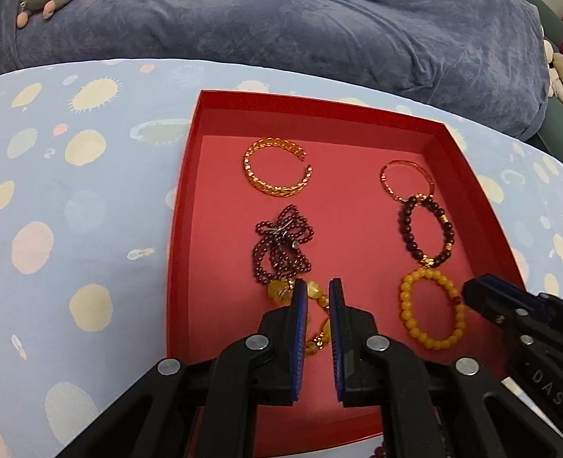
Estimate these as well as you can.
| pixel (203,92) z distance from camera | 20.7 cm |
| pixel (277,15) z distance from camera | 59.2 cm |
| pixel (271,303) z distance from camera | 18.4 cm |
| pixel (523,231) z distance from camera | 26.2 cm |
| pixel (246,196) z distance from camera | 22.2 cm |
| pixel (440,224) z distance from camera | 24.1 cm |
